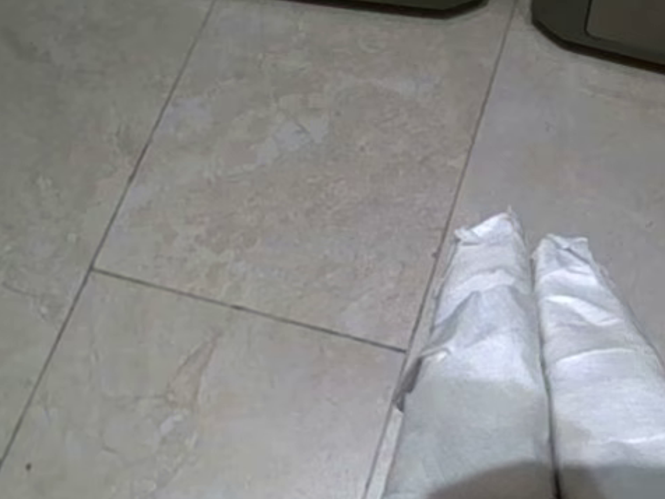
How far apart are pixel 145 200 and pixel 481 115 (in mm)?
372

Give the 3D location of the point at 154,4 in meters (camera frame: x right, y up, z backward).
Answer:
(-0.204, 0.284, -1.106)

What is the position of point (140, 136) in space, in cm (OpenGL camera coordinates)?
(-20.6, 12.2, -102.9)

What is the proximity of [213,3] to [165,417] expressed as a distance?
19.48 inches

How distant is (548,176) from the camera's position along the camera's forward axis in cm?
95.3

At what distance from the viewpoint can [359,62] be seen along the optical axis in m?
1.042

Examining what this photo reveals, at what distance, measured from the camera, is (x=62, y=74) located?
1075 millimetres

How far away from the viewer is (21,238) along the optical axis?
990 millimetres

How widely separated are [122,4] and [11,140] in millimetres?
208

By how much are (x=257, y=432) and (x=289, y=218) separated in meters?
0.229

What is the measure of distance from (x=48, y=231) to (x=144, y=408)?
227 millimetres

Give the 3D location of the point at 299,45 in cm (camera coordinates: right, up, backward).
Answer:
(-3.5, 23.2, -106.0)

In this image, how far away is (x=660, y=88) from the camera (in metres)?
0.984

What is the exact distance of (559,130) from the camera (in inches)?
38.44

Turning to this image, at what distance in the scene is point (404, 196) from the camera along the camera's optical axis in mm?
962

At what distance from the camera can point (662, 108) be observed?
3.194ft

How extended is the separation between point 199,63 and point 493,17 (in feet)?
1.119

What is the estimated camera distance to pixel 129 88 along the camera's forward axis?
1.058 meters
